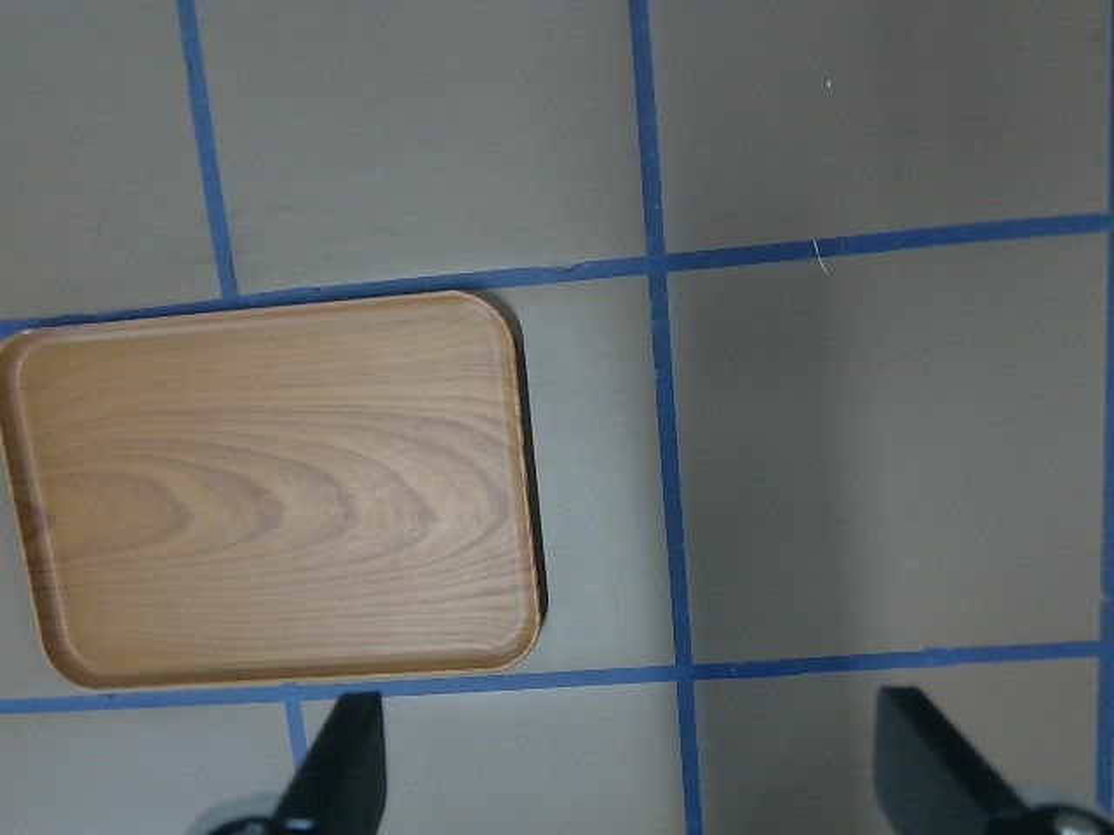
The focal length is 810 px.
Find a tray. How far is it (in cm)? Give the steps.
Location: (275, 494)
Opposite edges: (19, 520), (527, 476)
Span in pixels = √((527 - 19)² + (520 - 476)²) = 510 px
True span ≈ 31.3 cm
Distance from the camera = focal length · true span / span in pixels = 810 · 31.3 / 510 = 49.7 cm
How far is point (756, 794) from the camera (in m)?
0.491
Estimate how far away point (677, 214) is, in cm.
43.8
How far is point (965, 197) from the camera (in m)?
0.426
